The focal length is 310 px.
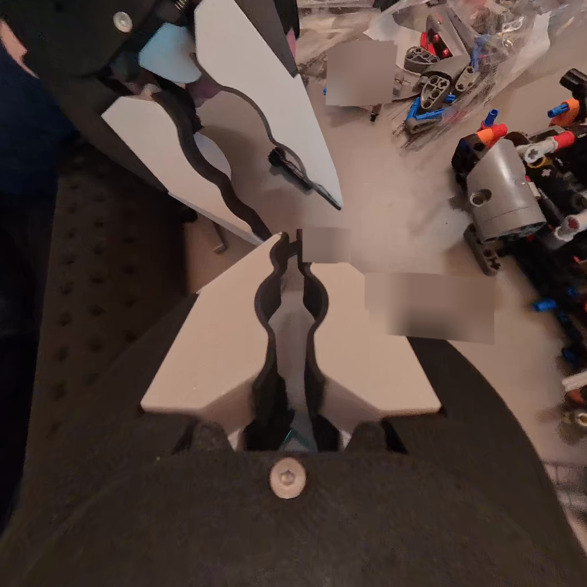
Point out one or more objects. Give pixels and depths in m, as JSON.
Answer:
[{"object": "grey pin", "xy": [220, 241], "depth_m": 0.207}]

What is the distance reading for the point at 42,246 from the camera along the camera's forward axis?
33.4 cm

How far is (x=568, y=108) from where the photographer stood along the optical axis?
16.8 cm

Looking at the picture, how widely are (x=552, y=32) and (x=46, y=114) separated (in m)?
0.361

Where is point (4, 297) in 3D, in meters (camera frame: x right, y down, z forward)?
(-0.246, 0.002, 0.263)

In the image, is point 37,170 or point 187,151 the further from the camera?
point 37,170

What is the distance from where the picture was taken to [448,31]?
0.211 metres

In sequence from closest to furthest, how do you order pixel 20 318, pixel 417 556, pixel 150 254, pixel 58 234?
pixel 417 556
pixel 150 254
pixel 58 234
pixel 20 318

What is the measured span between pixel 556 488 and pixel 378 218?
15.3cm

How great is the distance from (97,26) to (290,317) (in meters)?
0.158

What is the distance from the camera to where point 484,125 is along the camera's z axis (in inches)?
6.84

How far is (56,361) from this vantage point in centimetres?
18.8

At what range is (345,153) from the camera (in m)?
0.214

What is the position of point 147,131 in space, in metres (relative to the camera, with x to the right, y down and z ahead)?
(-0.065, -0.072, 0.130)

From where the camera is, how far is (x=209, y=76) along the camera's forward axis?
11.7 cm

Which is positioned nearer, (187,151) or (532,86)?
(187,151)

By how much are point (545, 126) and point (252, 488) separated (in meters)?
0.258

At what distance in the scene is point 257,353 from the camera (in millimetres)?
77
